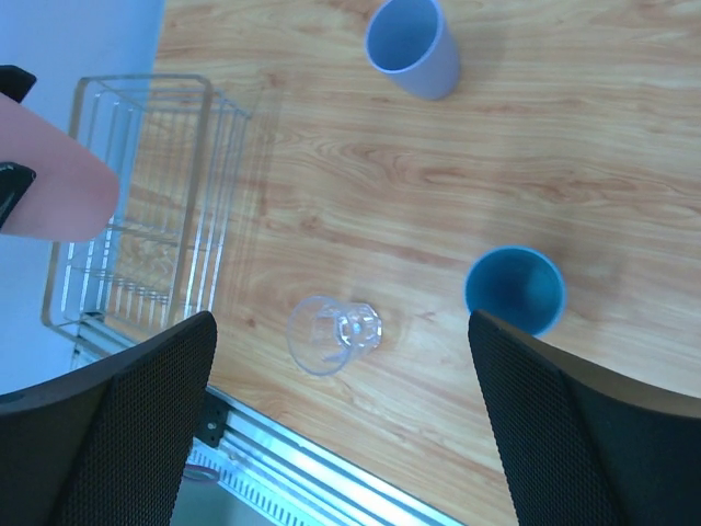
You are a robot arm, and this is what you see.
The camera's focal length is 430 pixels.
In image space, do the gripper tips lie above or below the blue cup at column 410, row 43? Below
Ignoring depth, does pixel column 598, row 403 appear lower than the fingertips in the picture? Yes
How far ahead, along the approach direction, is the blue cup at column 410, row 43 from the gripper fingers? 39.5 centimetres
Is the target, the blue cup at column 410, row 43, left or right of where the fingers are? Right
